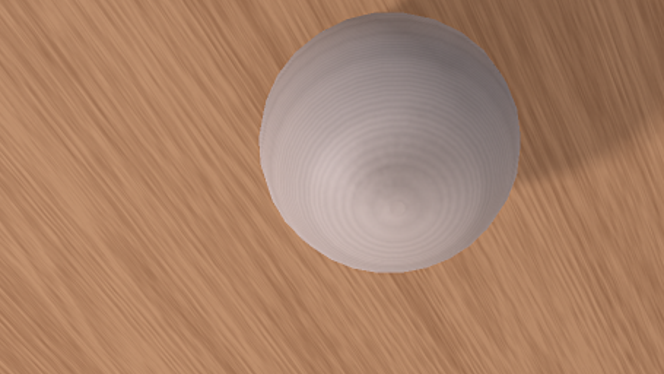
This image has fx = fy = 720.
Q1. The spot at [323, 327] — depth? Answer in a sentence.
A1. Looking through the camera, the spot at [323, 327] is about 21.1 cm away.

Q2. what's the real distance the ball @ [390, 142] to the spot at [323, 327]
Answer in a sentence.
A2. The direct distance between the ball @ [390, 142] and the spot at [323, 327] works out to 9.9 cm.

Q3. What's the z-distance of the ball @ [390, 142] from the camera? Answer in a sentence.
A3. In camera coordinates, the ball @ [390, 142] has a depth of 12.6 cm.

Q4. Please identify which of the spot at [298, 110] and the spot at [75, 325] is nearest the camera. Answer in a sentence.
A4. Between the spot at [298, 110] and the spot at [75, 325], the one more in the foreground is the spot at [298, 110].

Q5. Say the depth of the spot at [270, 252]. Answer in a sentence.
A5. Relative to the camera, the spot at [270, 252] sits at a depth of 19.8 cm.

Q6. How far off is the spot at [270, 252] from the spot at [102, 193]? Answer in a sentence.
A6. Measured point to point, the spot at [102, 193] and the spot at [270, 252] are 4.7 cm apart.

